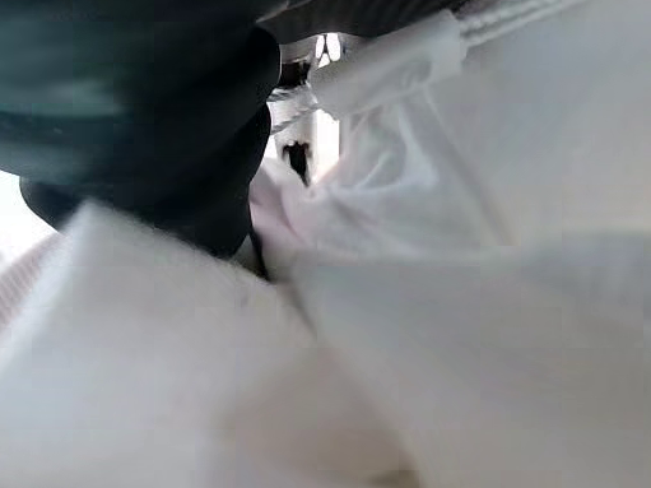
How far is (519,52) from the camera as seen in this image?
10.1cm

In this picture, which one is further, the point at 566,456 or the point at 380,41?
the point at 380,41

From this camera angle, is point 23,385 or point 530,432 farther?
point 530,432

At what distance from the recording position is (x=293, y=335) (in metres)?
0.065

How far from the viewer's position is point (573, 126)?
0.098 m

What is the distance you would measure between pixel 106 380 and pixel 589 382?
0.085 meters

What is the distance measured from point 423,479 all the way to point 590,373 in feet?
0.135

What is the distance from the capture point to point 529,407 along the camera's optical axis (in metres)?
0.074

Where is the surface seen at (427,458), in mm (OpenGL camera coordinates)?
(17, -37, -68)

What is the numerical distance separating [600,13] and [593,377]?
8.0 centimetres

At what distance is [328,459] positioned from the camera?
6.3 cm

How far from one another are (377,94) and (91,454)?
9.2 cm

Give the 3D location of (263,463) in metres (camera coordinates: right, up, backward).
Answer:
(-0.009, -0.032, -0.055)

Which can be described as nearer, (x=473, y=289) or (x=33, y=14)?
(x=33, y=14)

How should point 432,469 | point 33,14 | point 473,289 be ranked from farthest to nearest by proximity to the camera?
point 473,289 → point 432,469 → point 33,14

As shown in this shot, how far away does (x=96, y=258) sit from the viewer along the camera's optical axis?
43 millimetres

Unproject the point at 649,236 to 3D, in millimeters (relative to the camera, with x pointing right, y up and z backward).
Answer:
(71, 1, -93)

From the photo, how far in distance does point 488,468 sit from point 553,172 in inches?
2.68

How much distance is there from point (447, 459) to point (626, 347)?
4.8cm

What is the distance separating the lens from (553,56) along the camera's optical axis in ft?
0.324

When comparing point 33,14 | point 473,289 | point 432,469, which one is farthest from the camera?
point 473,289

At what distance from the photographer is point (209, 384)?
0.171ft

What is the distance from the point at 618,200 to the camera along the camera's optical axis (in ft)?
0.314
